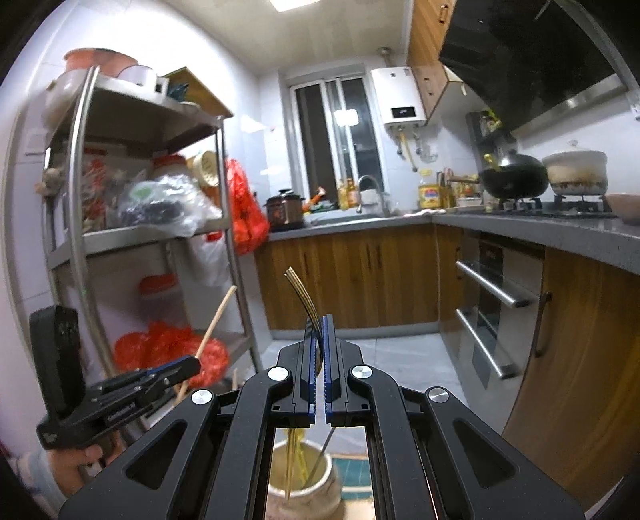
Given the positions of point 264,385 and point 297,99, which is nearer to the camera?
point 264,385

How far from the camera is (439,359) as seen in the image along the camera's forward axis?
47.50 inches

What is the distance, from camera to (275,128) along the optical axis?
6.085 feet

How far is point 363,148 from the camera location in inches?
78.34

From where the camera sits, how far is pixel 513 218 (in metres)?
0.426

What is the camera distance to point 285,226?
1.676 m

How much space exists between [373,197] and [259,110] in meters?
1.269

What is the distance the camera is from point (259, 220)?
4.723 ft

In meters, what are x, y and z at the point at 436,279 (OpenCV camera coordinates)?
(0.725, 0.095, 1.421)

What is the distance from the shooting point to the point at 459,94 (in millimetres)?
1031

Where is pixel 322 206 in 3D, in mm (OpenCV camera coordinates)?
(14, -500, 2093)

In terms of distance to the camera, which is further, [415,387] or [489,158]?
[415,387]

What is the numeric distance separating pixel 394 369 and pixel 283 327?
0.852 m

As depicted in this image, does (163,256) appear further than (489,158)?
Yes

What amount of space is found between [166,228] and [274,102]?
1866 millimetres

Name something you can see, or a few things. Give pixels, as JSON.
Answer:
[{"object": "gold fork", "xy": [304, 296]}]

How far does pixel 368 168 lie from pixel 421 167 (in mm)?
469

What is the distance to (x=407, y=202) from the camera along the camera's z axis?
1.845m
